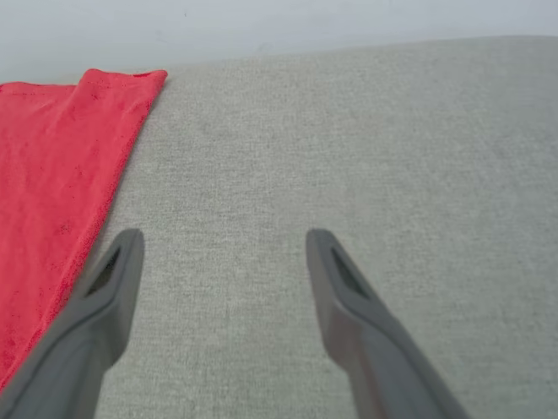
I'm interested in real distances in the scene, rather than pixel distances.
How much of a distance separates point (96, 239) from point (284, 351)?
0.123 metres

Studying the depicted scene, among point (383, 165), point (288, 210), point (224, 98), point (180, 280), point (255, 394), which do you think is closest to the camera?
point (255, 394)

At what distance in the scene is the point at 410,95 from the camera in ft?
1.021

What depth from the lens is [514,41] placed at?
1.223ft

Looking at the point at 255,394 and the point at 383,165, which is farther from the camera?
the point at 383,165

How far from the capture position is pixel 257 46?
1.717 ft

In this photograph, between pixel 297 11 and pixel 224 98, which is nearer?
pixel 224 98

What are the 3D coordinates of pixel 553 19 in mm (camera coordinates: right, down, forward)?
(318, -221, 521)

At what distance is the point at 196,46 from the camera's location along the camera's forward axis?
517 millimetres

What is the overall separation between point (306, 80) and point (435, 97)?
9.3cm

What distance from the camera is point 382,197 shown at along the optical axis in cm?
24.7

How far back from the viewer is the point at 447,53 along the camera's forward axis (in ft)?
1.156

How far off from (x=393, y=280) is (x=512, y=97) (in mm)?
179

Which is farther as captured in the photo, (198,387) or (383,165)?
(383,165)

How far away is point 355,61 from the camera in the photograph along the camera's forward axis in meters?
0.350

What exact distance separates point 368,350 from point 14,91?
1.293 feet

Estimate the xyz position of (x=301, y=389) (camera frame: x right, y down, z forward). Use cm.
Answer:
(1.0, 7.8, 18.1)

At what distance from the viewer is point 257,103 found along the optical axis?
310 mm

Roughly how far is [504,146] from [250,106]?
167 millimetres

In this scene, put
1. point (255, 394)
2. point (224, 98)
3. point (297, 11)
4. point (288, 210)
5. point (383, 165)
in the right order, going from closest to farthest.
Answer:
1. point (255, 394)
2. point (288, 210)
3. point (383, 165)
4. point (224, 98)
5. point (297, 11)

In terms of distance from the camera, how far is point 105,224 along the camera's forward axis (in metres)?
0.235

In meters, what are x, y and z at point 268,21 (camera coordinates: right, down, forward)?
(-0.014, -0.226, 0.502)

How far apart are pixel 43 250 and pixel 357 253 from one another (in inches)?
6.93
